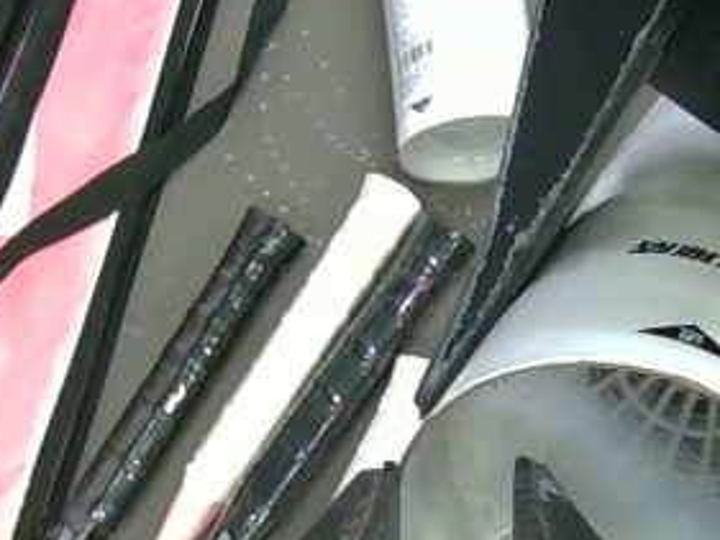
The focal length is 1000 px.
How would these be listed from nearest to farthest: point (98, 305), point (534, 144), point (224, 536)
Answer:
point (534, 144) < point (224, 536) < point (98, 305)

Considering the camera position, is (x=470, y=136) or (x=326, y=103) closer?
(x=470, y=136)

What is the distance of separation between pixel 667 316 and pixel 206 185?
38.3 centimetres

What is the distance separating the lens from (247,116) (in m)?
0.504

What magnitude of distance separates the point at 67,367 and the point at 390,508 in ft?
1.170

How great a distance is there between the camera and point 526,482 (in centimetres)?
13.3

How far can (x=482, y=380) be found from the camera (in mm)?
131

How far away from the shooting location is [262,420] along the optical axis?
436 mm

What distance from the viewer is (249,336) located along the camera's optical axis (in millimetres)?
461

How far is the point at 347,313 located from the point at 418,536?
0.299 meters

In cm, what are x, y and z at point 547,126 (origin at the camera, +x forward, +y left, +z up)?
(14.9, -2.8, 2.1)

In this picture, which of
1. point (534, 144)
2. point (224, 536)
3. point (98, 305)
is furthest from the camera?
point (98, 305)

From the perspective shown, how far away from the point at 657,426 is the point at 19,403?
0.362 meters

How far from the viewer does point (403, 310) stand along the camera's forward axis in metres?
0.441

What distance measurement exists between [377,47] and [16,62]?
17.8 centimetres

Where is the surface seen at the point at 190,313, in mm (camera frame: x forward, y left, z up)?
(457, 75, -20)

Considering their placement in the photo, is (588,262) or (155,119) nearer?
(588,262)

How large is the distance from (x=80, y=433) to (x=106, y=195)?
112 millimetres

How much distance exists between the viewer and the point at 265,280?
45.8 cm

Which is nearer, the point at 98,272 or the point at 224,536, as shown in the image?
the point at 224,536

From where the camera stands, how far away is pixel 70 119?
506mm

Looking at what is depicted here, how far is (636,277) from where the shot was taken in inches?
5.72

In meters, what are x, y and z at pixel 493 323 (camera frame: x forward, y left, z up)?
(0.170, -0.023, -0.009)
